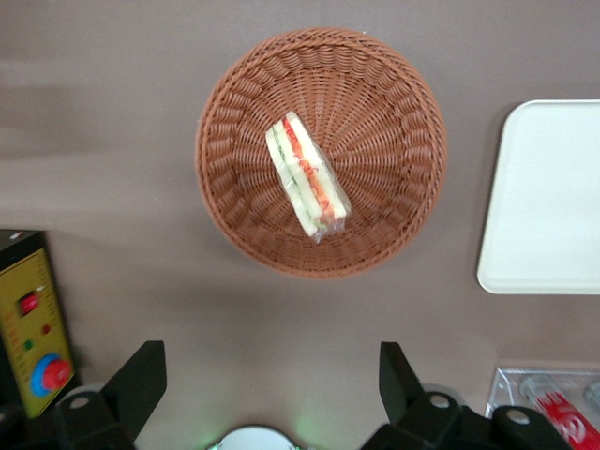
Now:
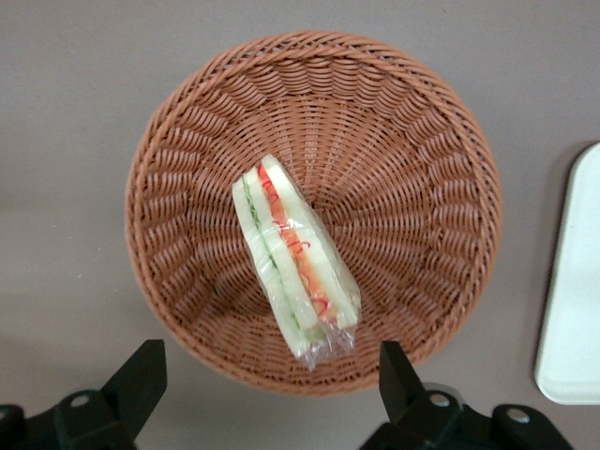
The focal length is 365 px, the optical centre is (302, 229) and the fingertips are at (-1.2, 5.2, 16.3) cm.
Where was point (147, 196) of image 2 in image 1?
[209, 139]
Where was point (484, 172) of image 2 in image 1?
[434, 123]
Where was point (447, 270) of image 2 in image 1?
[412, 193]
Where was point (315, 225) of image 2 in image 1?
[321, 157]
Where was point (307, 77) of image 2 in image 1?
[318, 57]
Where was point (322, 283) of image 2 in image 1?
[325, 191]
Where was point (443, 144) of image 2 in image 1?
[409, 104]
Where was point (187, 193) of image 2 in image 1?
[233, 138]
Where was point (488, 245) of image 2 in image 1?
[438, 174]
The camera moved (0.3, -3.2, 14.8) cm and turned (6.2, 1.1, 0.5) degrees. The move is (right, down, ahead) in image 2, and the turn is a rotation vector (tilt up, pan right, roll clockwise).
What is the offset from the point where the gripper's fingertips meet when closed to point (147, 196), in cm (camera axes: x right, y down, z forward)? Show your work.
In image 1: (209, 139)
Lens distortion: small
Without the rotation = (209, 139) rotated by (-6.2, -1.1, -0.5) degrees = (203, 180)
Shift in x = 203 − 147 = 56 px
Pixels from centre = 203 − 302 = -99 px
Depth = (focal length × move right − pixels from centre × move ahead) ÷ shift = (365 × 0.3 − (-99) × 14.8) ÷ 56 = (109.5 − (-1465.2)) ÷ 56 = 1574.7 ÷ 56 = 28.1 cm
Right of the camera = (x − centre x) × depth ÷ focal length = (147 − 302) × 28.1 ÷ 365 = -11.9 cm
Down from the camera = (y − centre y) × depth ÷ focal length = (196 − 229) × 28.1 ÷ 365 = -2.5 cm
Offset = (right, down, depth) − fingertips = (-11.9, -2.5, 28.1) − (-1.2, 5.2, 16.3) = (-10.7, -7.7, 11.8) cm
If I closed now, would that point be between the fingertips? no
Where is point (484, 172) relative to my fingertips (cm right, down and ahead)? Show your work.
In image 1: (434, 123)
Lens distortion: small
Without the rotation = (434, 123) rotated by (-6.2, -1.1, -0.5) degrees = (422, 164)
Shift in x = 422 − 484 = -62 px
Pixels from centre = 422 − 302 = 120 px
Depth = (focal length × move right − pixels from centre × move ahead) ÷ shift = (365 × 0.3 − 120 × 14.8) ÷ (-62) = (109.5 − 1776) ÷ (-62) = -1666.5 ÷ (-62) = 26.9 cm
Right of the camera = (x − centre x) × depth ÷ focal length = (484 − 302) × 26.9 ÷ 365 = 13.4 cm
Down from the camera = (y − centre y) × depth ÷ focal length = (172 − 229) × 26.9 ÷ 365 = -4.2 cm
Offset = (right, down, depth) − fingertips = (13.4, -4.2, 26.9) − (-1.2, 5.2, 16.3) = (14.6, -9.4, 10.6) cm
If I closed now, would that point be between the fingertips? no
